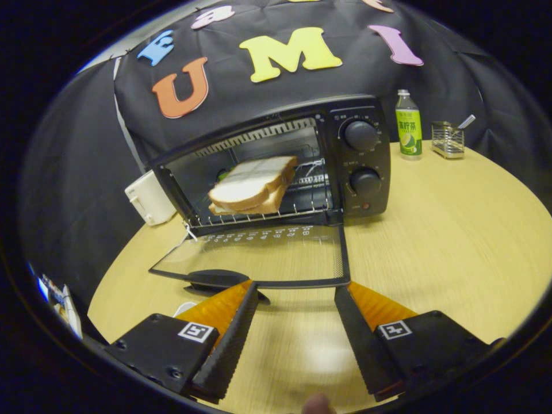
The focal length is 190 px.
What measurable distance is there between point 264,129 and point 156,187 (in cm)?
41.1

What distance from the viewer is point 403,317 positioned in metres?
0.06

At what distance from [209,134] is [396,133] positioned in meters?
0.67

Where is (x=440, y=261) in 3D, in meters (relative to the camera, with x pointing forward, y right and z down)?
(0.136, 0.183, 0.071)

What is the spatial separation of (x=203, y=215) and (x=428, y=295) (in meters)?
0.37

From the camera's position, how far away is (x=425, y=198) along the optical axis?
0.24m

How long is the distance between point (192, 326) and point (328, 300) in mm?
140

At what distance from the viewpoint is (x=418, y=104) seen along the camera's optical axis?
439 millimetres

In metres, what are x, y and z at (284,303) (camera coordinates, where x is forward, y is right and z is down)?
(0.172, 0.006, 0.118)

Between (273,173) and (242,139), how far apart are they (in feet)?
0.23

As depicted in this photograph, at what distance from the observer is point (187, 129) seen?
0.66 m

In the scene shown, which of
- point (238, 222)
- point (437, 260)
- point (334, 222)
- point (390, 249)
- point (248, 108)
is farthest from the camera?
point (248, 108)

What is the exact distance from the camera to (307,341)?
12.2cm

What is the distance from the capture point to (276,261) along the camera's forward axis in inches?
8.86

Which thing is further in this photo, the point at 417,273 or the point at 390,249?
the point at 390,249

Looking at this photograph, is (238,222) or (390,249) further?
(238,222)

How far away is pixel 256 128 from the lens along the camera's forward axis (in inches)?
7.76

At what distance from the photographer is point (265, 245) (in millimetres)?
258

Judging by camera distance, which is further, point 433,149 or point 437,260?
point 433,149

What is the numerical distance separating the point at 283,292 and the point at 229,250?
4.69 inches

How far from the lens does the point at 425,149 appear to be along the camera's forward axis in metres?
0.40

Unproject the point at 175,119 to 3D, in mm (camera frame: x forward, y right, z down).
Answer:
(635, -460, -440)

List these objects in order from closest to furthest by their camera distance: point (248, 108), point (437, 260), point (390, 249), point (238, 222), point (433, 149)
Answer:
point (437, 260) < point (390, 249) < point (238, 222) < point (433, 149) < point (248, 108)
